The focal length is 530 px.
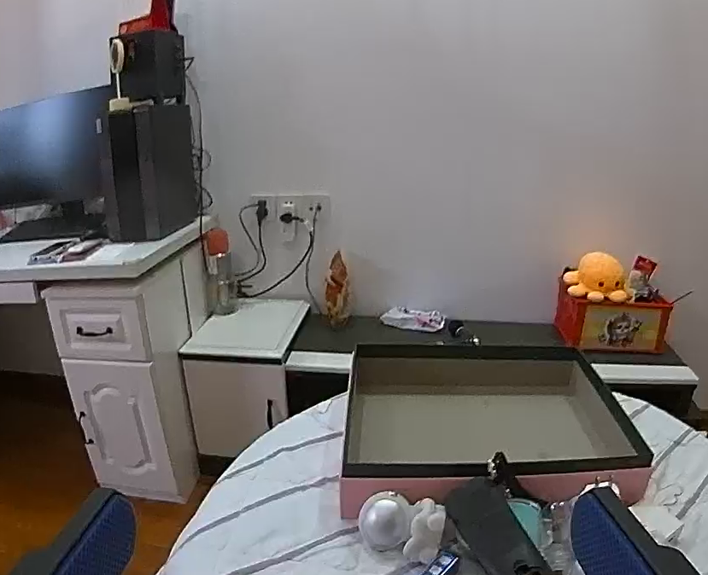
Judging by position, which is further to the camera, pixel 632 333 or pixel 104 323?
pixel 632 333

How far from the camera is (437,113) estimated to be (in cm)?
151.0

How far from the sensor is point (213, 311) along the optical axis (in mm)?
1631

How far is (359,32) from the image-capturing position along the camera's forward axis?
145.7cm

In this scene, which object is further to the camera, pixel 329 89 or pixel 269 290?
pixel 269 290

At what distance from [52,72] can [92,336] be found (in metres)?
1.063

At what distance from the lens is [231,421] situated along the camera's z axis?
57.65 inches

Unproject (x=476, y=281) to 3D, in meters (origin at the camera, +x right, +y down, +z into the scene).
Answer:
(0.390, -0.021, 1.657)

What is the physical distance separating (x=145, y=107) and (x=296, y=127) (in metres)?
0.482

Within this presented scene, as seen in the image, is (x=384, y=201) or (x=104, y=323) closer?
(x=104, y=323)

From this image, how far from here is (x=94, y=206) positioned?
5.263 feet

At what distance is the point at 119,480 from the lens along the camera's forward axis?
1.396 metres

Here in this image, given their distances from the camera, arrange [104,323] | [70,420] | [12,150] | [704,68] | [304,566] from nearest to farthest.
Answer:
[304,566], [104,323], [704,68], [12,150], [70,420]

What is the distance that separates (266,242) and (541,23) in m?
1.111

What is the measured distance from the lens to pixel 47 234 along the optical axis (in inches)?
58.93

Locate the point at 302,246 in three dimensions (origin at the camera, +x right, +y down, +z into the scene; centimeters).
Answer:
(-16.2, -13.3, 167.1)

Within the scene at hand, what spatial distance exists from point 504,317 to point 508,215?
1.112 feet

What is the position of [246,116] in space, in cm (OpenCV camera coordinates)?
(-33.2, -54.0, 156.8)

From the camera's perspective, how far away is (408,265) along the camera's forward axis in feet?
5.460

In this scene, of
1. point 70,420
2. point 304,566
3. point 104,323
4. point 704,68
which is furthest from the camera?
point 70,420

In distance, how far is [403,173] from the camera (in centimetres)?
157.8

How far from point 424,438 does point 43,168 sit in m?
1.588

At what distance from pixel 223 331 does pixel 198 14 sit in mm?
1018
